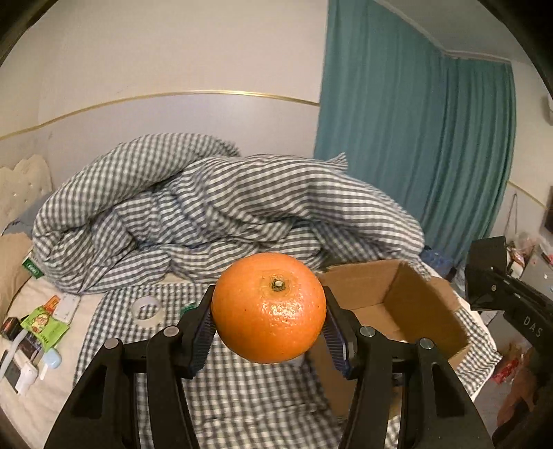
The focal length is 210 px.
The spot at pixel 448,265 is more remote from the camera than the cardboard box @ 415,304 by 1079 millimeters.
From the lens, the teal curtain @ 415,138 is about 1564 millimeters away.
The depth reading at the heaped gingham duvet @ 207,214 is 474 millimeters.
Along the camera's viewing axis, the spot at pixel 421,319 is 369 millimeters out.
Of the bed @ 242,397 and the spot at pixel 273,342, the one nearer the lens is the spot at pixel 273,342.
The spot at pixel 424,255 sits 1571 millimeters from the camera.
